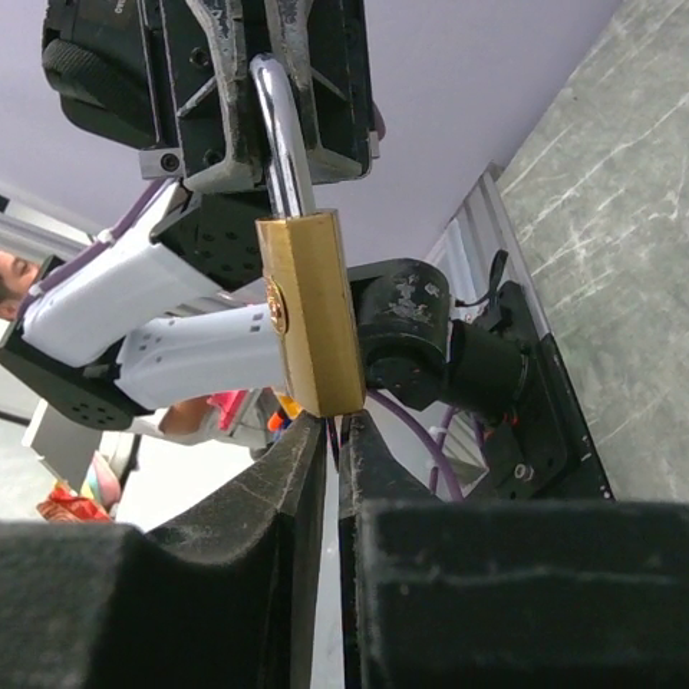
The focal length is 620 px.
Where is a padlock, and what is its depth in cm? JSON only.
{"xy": [297, 237], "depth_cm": 11.4}
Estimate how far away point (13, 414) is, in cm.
317.6
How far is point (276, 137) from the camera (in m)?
0.124
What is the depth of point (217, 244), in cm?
33.3
